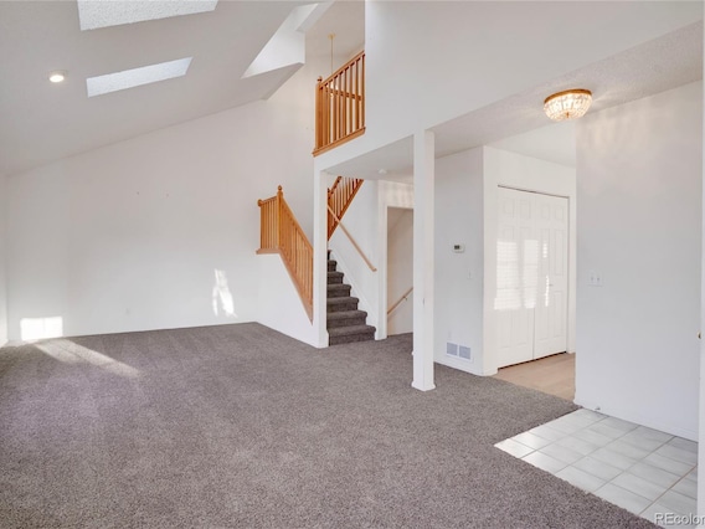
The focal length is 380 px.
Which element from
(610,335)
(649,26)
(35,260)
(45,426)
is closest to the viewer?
(649,26)

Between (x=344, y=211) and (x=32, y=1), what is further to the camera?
(x=344, y=211)

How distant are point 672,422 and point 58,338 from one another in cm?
729

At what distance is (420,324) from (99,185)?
5.62 metres

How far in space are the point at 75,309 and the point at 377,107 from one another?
5.46 m

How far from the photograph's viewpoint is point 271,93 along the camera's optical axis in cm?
751

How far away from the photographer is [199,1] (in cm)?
319

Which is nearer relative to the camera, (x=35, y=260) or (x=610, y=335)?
(x=610, y=335)

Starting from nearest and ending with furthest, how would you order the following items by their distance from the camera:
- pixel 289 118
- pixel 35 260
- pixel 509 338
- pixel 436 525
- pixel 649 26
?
1. pixel 436 525
2. pixel 649 26
3. pixel 509 338
4. pixel 35 260
5. pixel 289 118

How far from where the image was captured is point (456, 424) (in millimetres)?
2858

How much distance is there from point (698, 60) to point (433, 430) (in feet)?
9.35

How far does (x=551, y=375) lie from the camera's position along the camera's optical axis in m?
4.16

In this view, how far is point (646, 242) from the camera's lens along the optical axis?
9.69 feet

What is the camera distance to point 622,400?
3.08 m

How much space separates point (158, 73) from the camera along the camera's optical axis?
14.4ft

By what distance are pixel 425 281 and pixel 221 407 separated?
209 cm

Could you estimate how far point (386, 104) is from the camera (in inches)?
154

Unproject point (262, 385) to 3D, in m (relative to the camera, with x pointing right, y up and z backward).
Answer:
(-0.88, -1.18, -3.65)

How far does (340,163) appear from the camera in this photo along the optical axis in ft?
15.2

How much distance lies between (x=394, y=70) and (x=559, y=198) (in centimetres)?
274

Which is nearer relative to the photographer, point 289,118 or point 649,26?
point 649,26

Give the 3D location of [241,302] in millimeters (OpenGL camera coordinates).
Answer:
(-2147, -729, -7164)

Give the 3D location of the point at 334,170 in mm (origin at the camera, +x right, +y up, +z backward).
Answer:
(-247, 1242, -4990)
